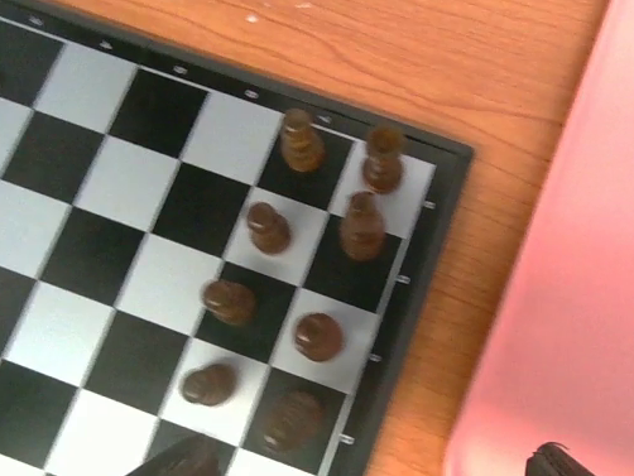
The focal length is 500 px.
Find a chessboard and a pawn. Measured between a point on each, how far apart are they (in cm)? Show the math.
Chessboard: at (126, 153), depth ≈ 19.6 cm
Pawn: at (301, 143), depth ≈ 17.8 cm
Gap in the image plane ≈ 7.2 cm
Depth gap = 19.6 − 17.8 = 1.8 cm
Total distance = √(gap in the image plane² + depth gap²) = √(7.2² + 1.8²) = 7.4 cm
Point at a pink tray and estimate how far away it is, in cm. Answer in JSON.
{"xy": [629, 352], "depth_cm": 20.2}
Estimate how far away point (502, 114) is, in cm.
21.9
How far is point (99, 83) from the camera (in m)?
0.201
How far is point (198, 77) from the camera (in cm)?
20.2
